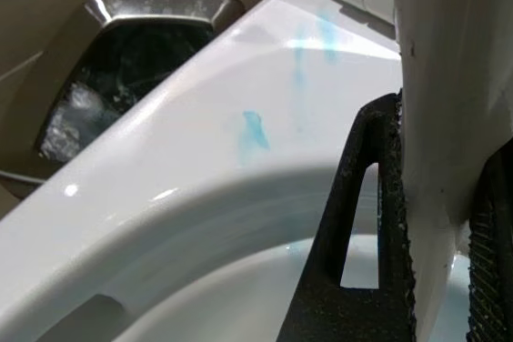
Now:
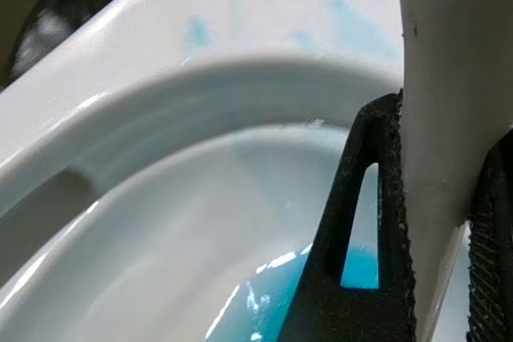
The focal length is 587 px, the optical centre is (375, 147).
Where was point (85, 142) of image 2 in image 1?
[120, 262]
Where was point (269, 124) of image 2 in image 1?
hidden
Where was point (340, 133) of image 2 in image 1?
hidden
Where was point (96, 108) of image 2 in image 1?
[135, 223]
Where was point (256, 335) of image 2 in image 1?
out of view
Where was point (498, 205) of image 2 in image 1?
on the gripper
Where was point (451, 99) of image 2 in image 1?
on the gripper
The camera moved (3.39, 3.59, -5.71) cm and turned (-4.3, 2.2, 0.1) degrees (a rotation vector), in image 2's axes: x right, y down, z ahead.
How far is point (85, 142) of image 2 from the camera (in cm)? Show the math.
In image 1: (120, 262)
Lens distortion: small
Without the rotation = (120, 262) rotated by (4.3, -2.2, -0.1) degrees = (96, 219)
Parallax in y = 219 − 142 = 77 px
Pixels from centre = 219 − 147 = 72 px
Depth = (focal length × move down − pixels from centre × move ahead) ÷ parallax = (587 × 3.59 − 72 × (-5.71)) ÷ 77 = (2107.33 − (-411.12)) ÷ 77 = 2518.45 ÷ 77 = 32.7 cm
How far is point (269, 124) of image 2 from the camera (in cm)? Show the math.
In image 1: hidden, so can't triangulate
Estimated depth ≈ 37.2 cm
